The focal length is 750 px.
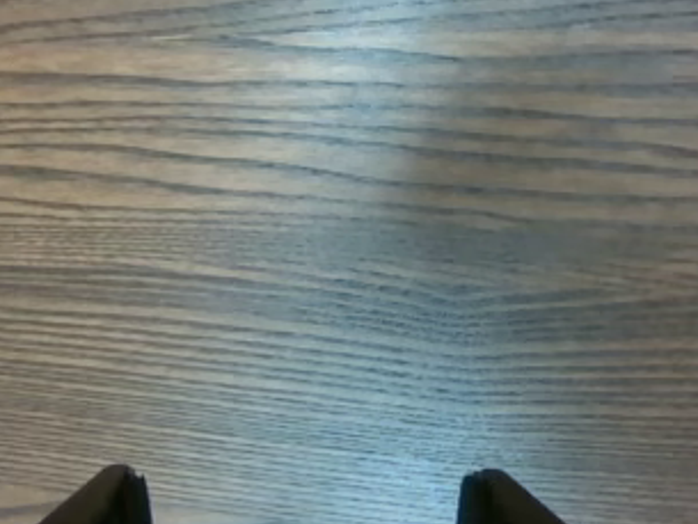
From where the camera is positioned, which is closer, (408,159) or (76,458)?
(408,159)

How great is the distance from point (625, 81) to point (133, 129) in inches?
5.58

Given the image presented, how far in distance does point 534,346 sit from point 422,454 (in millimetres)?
51

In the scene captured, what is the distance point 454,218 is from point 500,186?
0.016m

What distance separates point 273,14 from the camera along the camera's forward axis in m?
0.207

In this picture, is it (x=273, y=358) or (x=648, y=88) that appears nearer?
(x=648, y=88)

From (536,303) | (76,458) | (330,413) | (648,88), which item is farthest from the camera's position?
(76,458)

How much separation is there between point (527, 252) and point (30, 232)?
15.9 cm

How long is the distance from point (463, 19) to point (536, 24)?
0.019 meters

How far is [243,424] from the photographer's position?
0.251 metres

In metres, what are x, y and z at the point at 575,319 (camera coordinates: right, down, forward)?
(0.065, 0.016, 0.221)

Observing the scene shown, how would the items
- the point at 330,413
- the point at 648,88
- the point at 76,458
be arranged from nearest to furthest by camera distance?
the point at 648,88 < the point at 330,413 < the point at 76,458

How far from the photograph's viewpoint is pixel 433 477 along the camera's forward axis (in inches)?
9.65

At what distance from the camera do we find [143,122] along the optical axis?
8.77 inches

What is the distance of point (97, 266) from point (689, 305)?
18.1 centimetres

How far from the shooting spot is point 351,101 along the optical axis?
21.1 cm

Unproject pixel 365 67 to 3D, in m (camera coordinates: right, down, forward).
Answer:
(0.004, -0.055, 0.208)

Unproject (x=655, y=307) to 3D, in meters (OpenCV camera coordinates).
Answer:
(0.086, 0.013, 0.216)

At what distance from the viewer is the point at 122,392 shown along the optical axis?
254mm

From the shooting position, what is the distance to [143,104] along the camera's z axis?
8.70 inches

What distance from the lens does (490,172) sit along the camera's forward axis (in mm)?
212

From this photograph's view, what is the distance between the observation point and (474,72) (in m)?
0.204

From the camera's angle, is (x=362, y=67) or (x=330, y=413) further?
(x=330, y=413)
